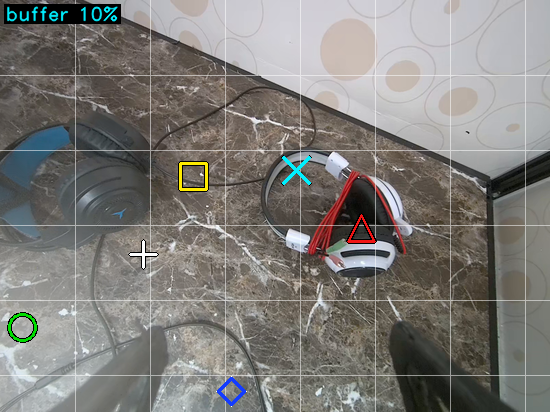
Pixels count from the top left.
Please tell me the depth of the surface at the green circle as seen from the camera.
I'd estimate 29.7 cm.
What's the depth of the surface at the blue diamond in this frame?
Around 30.1 cm.
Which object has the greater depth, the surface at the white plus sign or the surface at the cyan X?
The surface at the cyan X, by depth.
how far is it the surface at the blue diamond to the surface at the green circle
Best guess: 27.2 cm.
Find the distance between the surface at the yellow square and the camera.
About 39.9 cm from the camera.
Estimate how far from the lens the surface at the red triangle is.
Its depth is about 30.0 cm.
